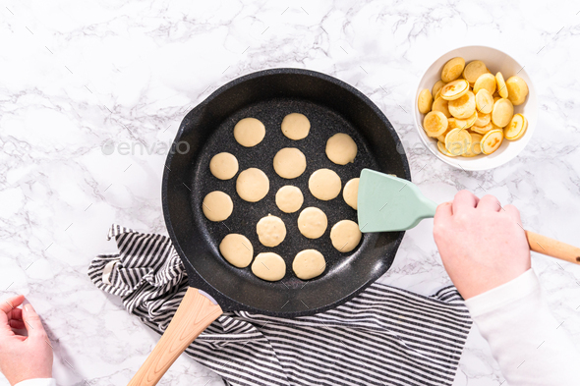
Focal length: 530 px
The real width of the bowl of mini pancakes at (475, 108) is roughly 5.6 inches.
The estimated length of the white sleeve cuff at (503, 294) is 2.8 inches.
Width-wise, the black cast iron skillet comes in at 12.1 inches.
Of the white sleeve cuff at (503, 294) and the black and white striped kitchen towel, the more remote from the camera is the black and white striped kitchen towel.
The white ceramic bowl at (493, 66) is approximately 5.6 inches in width.
